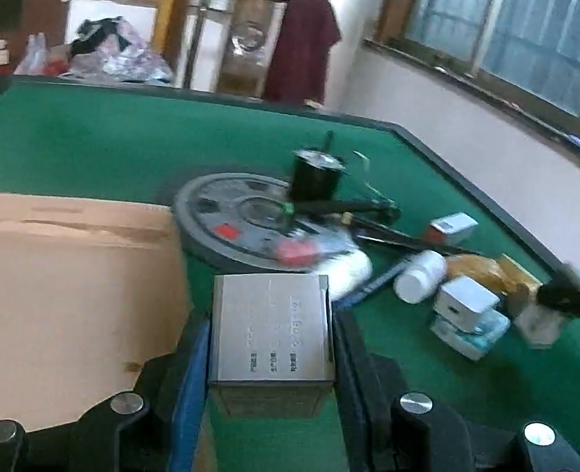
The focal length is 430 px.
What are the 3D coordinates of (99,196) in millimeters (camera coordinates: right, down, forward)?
(-194, -39, 401)

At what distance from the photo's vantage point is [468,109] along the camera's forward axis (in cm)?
152.3

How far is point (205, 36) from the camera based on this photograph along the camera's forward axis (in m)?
2.01

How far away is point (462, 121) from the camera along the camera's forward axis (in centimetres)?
155.2

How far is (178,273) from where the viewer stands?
29.3cm

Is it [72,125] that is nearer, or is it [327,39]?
[72,125]

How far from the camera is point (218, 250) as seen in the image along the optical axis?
0.38 m

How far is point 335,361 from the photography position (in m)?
0.10

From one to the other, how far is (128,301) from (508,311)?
375 mm

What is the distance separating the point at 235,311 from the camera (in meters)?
0.11

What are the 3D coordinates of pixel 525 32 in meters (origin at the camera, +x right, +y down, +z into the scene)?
(0.988, -0.824, 1.418)

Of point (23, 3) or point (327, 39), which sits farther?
point (23, 3)

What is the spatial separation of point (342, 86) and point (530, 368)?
2014 millimetres

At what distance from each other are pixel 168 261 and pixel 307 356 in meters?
0.24

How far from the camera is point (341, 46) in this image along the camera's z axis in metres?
1.98

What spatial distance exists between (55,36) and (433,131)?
1922 mm

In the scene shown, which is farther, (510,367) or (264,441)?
(510,367)

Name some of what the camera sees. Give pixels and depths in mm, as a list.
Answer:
- black motor (315, 178): 469 mm
- grey weight plate (236, 223): 427 mm
- silver-grey box (270, 322): 111 mm
